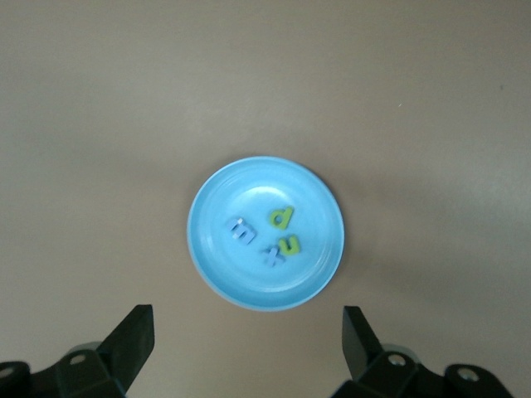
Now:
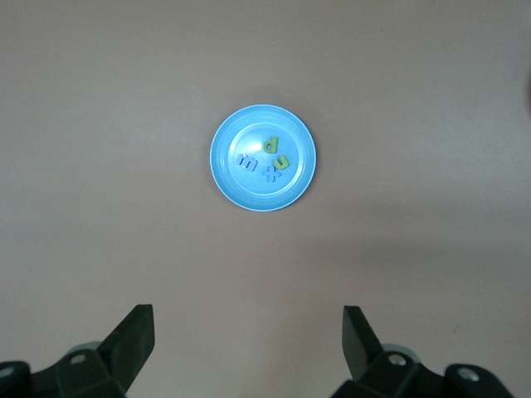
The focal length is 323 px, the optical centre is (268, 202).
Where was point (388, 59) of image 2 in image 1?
[494, 132]
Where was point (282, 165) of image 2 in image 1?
[290, 249]
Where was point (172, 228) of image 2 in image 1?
[125, 289]
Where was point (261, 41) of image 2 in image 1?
[303, 59]
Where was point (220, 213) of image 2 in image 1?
[190, 287]
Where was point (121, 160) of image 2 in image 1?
[73, 183]
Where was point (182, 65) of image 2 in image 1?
[179, 70]
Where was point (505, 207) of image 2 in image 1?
out of view
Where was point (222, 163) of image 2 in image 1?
[206, 225]
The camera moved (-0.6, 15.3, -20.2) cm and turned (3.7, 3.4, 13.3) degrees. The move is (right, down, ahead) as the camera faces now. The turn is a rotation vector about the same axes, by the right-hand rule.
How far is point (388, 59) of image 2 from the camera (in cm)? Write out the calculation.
Same point in image 1: (494, 132)
Lens distortion: small
Without the rotation = (494, 132) rotated by (-3.7, -3.4, -13.3) degrees = (445, 110)
Disparity in x = 445 - 388 = 57 px
Pixels from centre = 445 - 268 = 177 px
Depth = (focal length × move right - pixels from centre × move ahead) / disparity = (323 × (-0.6) - 177 × (-20.2)) / 57 = (-193.8 - (-3575.4)) / 57 = 3381.6 / 57 = 59.3 cm
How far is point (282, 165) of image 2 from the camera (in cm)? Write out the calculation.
Same point in image 1: (290, 249)
Lens distortion: small
Without the rotation = (290, 249) rotated by (-3.7, -3.4, -13.3) degrees = (284, 266)
Disparity in y = 266 - 165 = 101 px
Pixels from centre = 266 - 202 = 64 px
Depth = (focal length × move down - pixels from centre × move ahead) / disparity = (323 × 15.3 - 64 × (-20.2)) / 101 = (4941.9 - (-1292.8)) / 101 = 6234.7 / 101 = 61.7 cm
